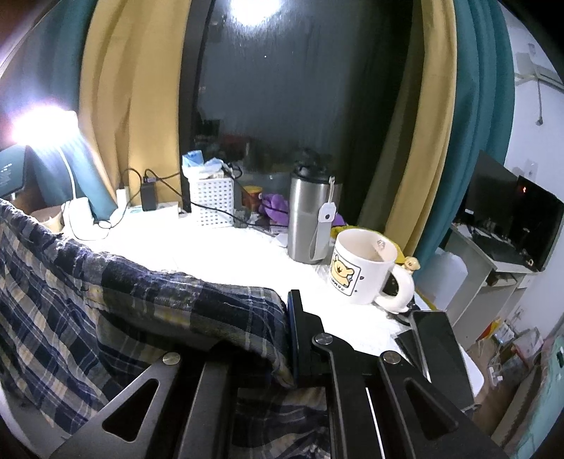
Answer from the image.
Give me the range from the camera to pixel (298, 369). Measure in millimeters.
66 mm.
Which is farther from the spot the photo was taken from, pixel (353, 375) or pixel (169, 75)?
Pixel (169, 75).
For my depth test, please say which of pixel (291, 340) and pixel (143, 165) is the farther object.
Pixel (143, 165).
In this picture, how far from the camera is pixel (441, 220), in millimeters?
583 mm.
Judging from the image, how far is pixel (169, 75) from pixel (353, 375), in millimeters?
545 mm.
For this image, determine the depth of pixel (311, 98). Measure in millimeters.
503 mm.
